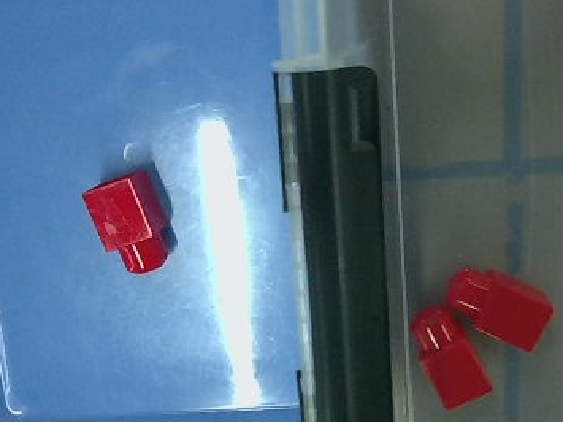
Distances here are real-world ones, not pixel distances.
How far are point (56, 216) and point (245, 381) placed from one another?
0.510 feet

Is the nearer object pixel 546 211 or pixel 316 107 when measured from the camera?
pixel 316 107

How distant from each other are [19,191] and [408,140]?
23.6cm

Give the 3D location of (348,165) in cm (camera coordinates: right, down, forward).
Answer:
(2.4, -1.6, 26.6)

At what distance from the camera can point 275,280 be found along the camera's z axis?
454mm

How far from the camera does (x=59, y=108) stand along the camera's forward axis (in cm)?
44.4

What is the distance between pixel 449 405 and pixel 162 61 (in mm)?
260

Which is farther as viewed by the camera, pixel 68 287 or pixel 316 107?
pixel 68 287

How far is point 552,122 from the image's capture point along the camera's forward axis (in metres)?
0.417

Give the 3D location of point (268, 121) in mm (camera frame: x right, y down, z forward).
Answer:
(-7, -52, 433)

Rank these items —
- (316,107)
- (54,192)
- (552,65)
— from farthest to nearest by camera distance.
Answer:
(54,192)
(552,65)
(316,107)

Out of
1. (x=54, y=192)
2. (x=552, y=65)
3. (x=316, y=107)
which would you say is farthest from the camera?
(x=54, y=192)

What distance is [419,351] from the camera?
1.399ft

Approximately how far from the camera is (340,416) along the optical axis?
0.283 meters

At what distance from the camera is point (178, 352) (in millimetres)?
471

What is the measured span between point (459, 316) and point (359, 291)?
177 mm

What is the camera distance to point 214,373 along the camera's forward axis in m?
0.471

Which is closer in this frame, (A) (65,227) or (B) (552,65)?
(B) (552,65)

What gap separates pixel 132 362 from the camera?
47.5 cm

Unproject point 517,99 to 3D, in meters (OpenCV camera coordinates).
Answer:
(0.136, -0.064, 0.416)

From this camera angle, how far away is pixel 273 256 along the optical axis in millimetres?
451

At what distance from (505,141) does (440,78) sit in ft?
0.175
